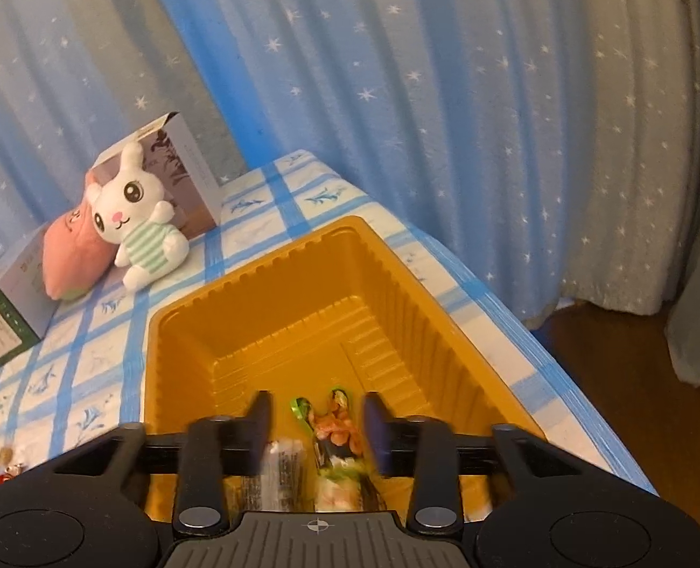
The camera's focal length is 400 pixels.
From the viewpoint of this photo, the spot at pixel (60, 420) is 0.366 m away.
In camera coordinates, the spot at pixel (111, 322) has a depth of 0.485 m.
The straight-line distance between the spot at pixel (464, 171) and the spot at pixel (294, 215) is 0.438 m.
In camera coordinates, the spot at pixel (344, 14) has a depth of 0.610 m.
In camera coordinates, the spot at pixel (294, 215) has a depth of 0.538 m.
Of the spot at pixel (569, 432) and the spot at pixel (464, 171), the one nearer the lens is the spot at pixel (569, 432).
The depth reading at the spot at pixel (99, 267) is 0.593 m.
